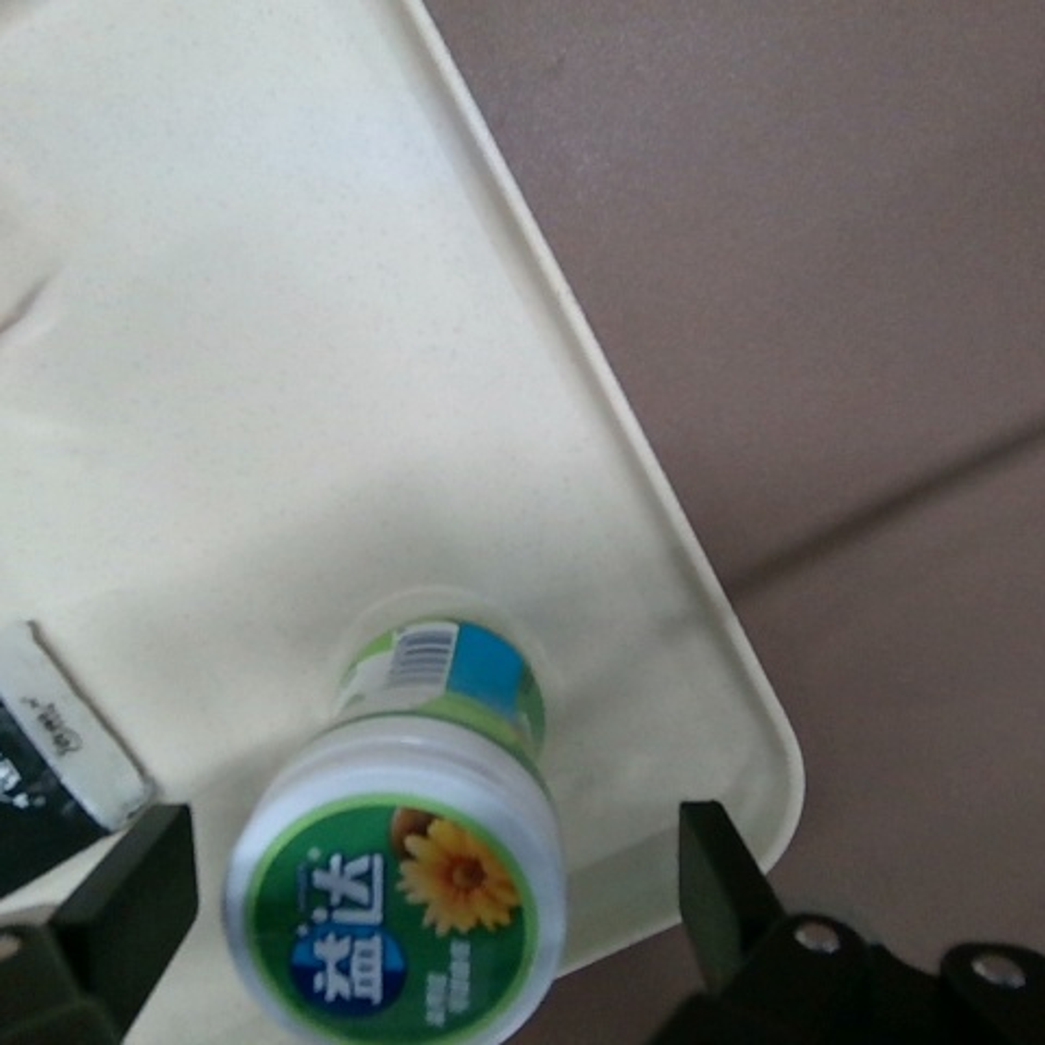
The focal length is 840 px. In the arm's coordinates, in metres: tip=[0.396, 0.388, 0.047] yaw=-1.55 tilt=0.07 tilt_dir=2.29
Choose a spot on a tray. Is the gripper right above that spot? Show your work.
Tray: at (229, 436)
Where the gripper would land: (444, 812)
Gap right in the picture ≈ -0.056 m
Gap up in the picture ≈ 0.066 m
Picture right, in the arm's axes = (cos(yaw), sin(yaw)) = (cos(-1.55), sin(-1.55)) = (0.021, -1.000)
Picture up, in the arm's axes = (-sin(yaw), cos(yaw)) = (1.000, 0.021)
Move = gap right · picture right + gap up · picture up = -0.056 · (0.021, -1.000) + 0.066 · (1.000, 0.021) = (0.065, 0.057) m
Target = tip + move = (0.396, 0.388) + (0.065, 0.057) = (0.461, 0.445) m
Distance to move = √(0.065² + 0.057²) = 0.086 m
Lined up (within 0.02 m)? 0.086 ≥ 0.02, so no
